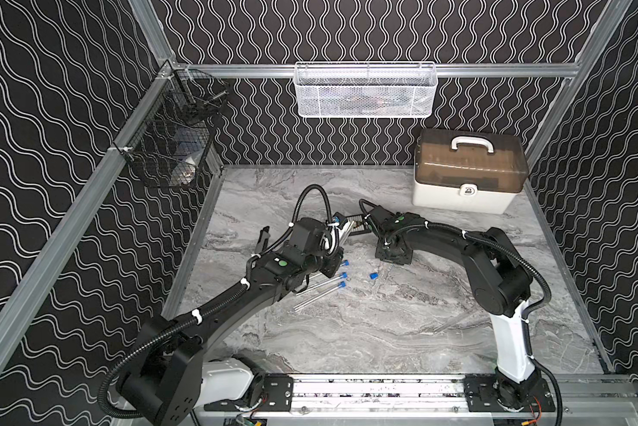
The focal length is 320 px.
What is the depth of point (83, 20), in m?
0.648
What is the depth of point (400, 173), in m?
1.221
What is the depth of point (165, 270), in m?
0.941
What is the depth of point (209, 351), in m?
0.463
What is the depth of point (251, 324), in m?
0.867
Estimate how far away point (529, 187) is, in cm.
124.5
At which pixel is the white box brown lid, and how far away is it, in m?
(454, 170), 0.938 m
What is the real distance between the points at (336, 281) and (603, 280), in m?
0.727
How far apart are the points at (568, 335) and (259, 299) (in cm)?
80.4
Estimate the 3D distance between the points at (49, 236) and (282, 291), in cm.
42.4
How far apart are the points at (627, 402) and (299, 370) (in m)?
0.779
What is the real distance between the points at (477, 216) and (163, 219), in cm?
97.9
